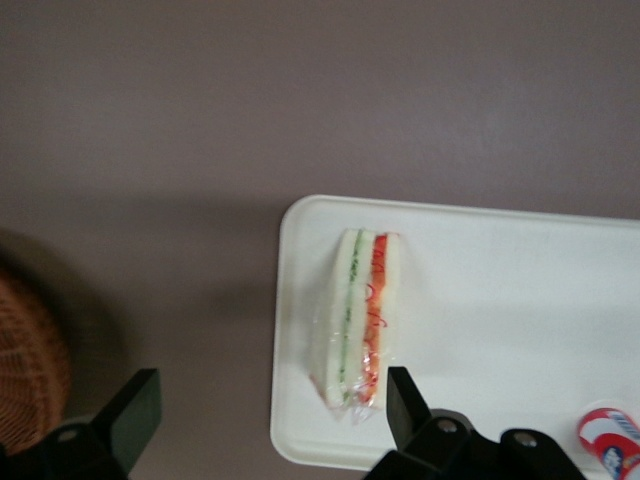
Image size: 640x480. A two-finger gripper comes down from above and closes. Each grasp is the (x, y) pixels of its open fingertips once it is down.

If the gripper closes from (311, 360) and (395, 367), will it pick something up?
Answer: Yes

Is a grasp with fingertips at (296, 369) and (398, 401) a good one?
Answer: Yes

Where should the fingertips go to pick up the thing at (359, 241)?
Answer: [[315, 310], [408, 332]]

